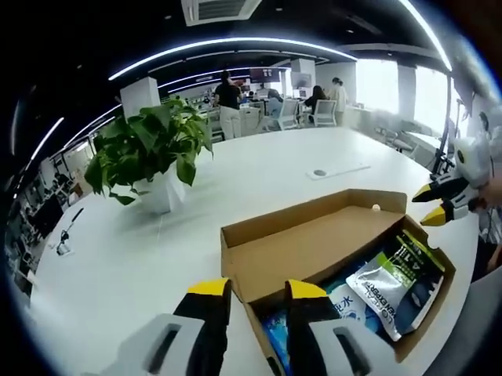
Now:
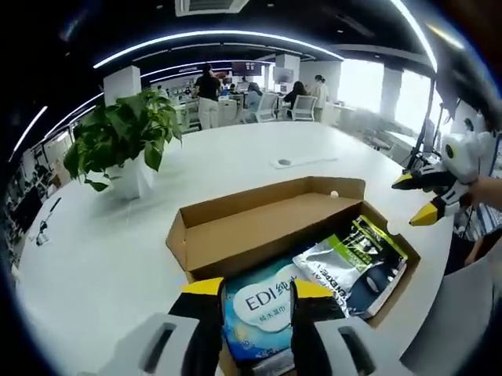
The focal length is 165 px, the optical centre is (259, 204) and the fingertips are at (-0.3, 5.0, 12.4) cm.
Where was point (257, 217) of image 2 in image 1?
[304, 234]
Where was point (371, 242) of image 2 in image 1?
[414, 257]
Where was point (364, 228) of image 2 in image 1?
[407, 243]
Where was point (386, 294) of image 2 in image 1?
[427, 307]
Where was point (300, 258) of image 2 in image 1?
[352, 278]
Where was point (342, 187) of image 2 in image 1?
[384, 201]
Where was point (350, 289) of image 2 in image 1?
[398, 306]
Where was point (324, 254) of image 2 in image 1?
[374, 273]
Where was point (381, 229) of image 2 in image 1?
[422, 244]
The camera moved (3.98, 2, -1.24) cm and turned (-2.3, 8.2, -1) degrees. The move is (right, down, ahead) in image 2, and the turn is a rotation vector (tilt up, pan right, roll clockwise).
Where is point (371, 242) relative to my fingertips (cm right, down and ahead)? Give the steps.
Match in image 1: (414, 257)
Lens distortion: too large to triangulate
Depth by eye ~ 21.1 cm
Right of the camera ~ 17.6 cm
Down from the camera ~ 5.9 cm
Offset = (right, down, depth) - fingertips = (17.6, 5.9, 21.1) - (-0.3, 5.0, 12.4) = (17.9, 0.9, 8.7) cm
Would closing now pinch that exact spot? no
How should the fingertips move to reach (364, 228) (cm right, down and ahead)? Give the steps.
Match in image 1: (407, 243)
Lens distortion: too large to triangulate
Depth by eye ~ 23.3 cm
Right of the camera ~ 17.5 cm
Down from the camera ~ 3.9 cm
Offset = (right, down, depth) - fingertips = (17.5, 3.9, 23.3) - (-0.3, 5.0, 12.4) = (17.8, -1.1, 10.9) cm
Would closing now pinch that exact spot? no
